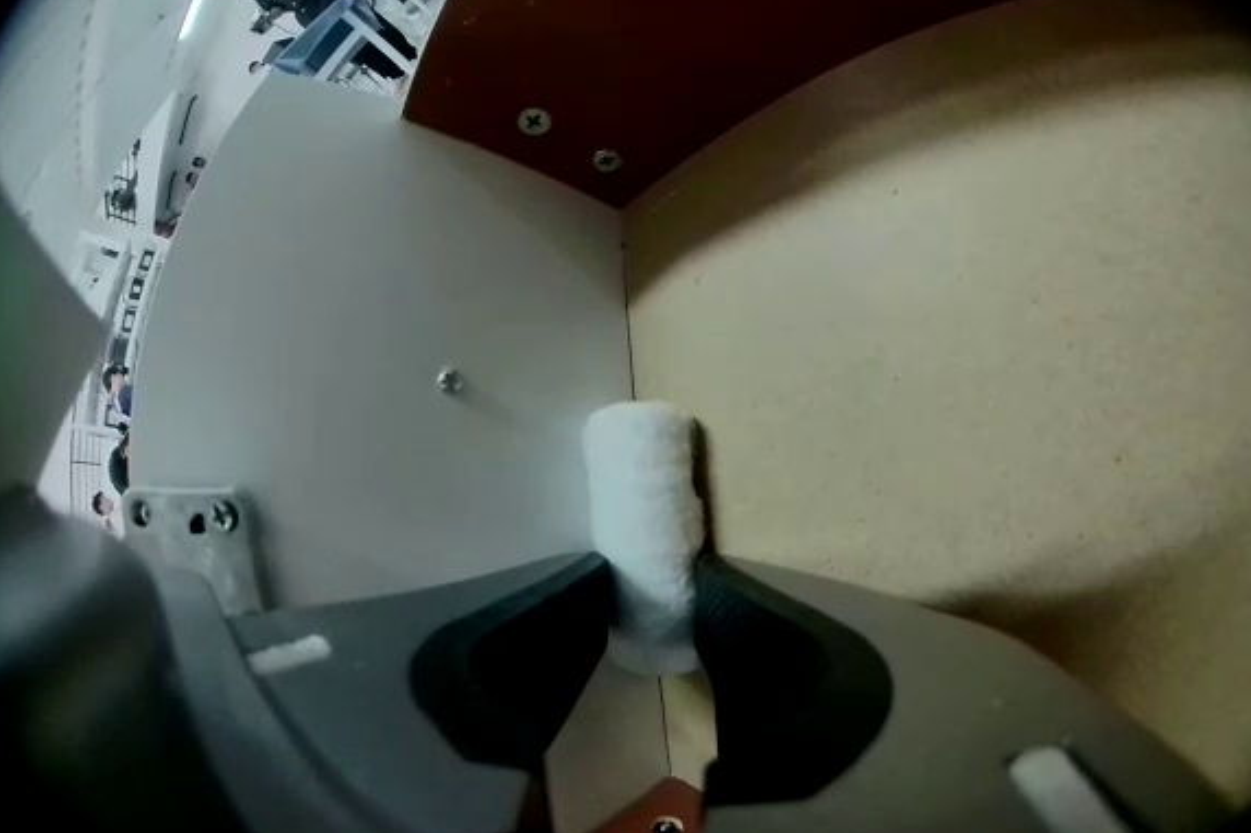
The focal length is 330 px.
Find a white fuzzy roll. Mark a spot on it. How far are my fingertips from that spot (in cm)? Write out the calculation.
Where the fingertips would meet: at (634, 551), depth ≈ 10.7 cm
White fuzzy roll: at (639, 444), depth ≈ 10.2 cm
Ahead = object depth - fingertip depth = 10.2 - 10.7 = -0.5 cm
Right of the fingertips ≈ 0.2 cm
Down from the fingertips ≈ -3.8 cm
Total distance = sqrt(ahead^2 + right^2 + down^2) = sqrt((-0.5)^2 + 0.2^2 + (-3.8)^2) = 3.8 cm
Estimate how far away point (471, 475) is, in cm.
9.6
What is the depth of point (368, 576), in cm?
7.0
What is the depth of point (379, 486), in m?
0.078
